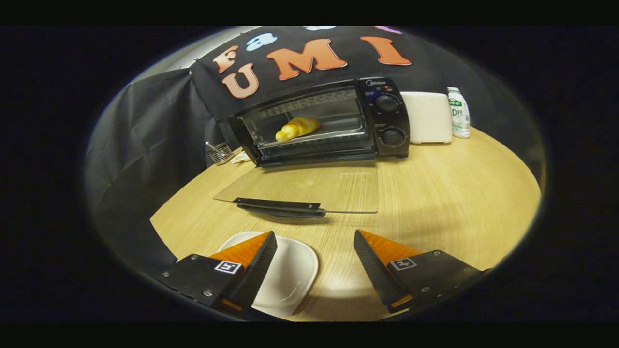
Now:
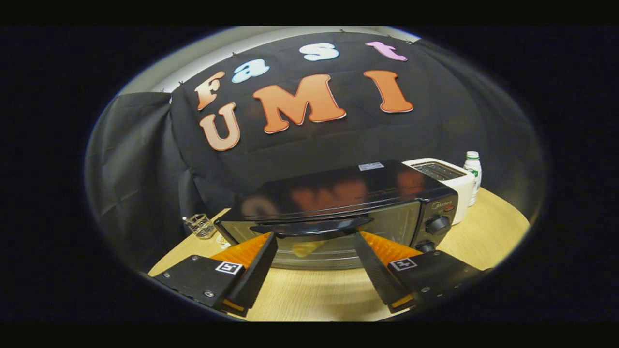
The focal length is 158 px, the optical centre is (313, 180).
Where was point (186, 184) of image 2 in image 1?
[211, 129]
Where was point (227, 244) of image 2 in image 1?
[241, 162]
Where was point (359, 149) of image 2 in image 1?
hidden
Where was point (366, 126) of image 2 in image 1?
[367, 73]
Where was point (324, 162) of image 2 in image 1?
hidden
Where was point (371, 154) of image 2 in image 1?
hidden
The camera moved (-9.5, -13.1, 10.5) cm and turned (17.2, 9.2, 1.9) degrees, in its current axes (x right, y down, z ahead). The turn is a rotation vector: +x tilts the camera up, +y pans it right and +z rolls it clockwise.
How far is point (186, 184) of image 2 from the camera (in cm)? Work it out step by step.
Same point in image 1: (211, 129)
Lens distortion: too large to triangulate
Depth by eye: about 79.0 cm
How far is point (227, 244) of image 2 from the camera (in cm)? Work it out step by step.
Same point in image 1: (241, 162)
Lens distortion: too large to triangulate
Depth by eye: about 38.3 cm
